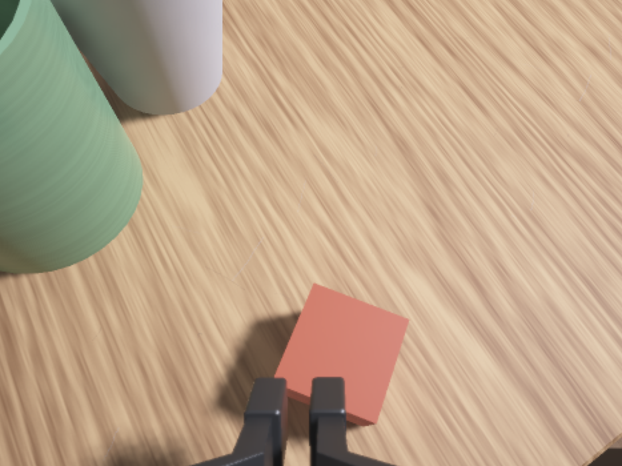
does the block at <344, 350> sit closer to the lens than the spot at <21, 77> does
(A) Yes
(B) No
B
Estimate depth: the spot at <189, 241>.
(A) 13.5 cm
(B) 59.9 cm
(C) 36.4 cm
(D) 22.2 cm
D
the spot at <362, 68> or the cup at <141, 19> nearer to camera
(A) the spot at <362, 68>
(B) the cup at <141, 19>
B
